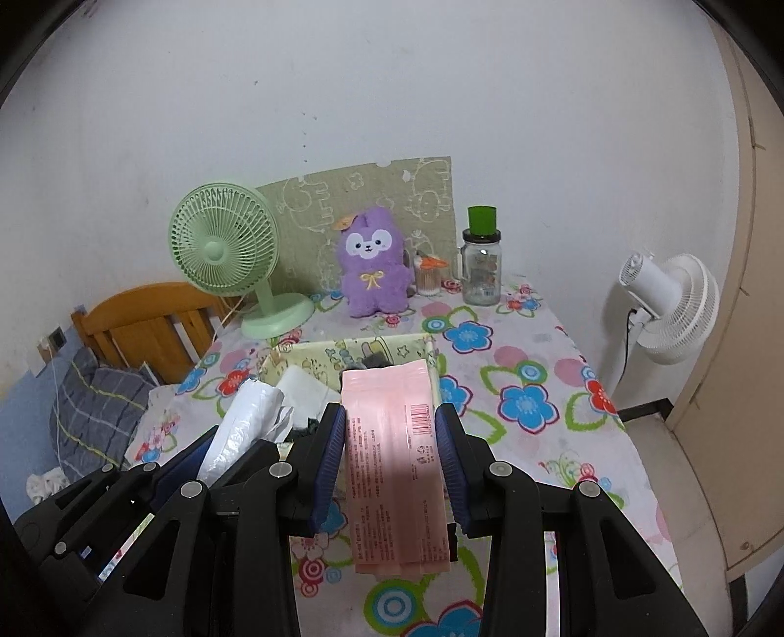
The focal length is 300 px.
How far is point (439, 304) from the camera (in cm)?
59.1
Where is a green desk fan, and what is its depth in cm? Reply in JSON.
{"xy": [221, 229], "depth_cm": 41.0}
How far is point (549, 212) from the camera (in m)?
0.582
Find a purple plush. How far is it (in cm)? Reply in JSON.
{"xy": [377, 280], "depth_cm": 55.7}
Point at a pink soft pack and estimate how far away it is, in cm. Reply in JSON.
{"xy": [393, 465], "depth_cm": 11.2}
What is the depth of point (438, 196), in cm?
58.8
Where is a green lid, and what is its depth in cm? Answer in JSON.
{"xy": [480, 215], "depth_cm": 47.7}
